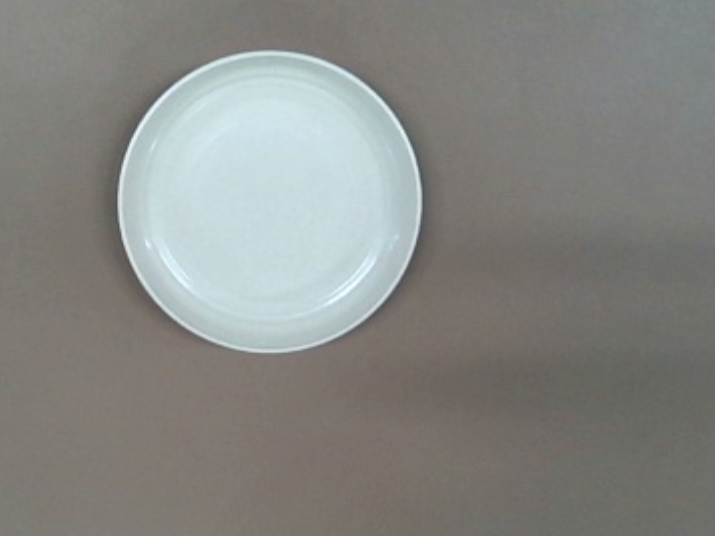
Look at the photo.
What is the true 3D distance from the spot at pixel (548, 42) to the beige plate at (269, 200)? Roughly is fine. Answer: 21 cm
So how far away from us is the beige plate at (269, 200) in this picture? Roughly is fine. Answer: 52 cm
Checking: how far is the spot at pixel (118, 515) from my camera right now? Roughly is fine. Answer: 57 cm
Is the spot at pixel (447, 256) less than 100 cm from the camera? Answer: Yep
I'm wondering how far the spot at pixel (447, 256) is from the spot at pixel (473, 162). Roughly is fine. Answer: 7 cm
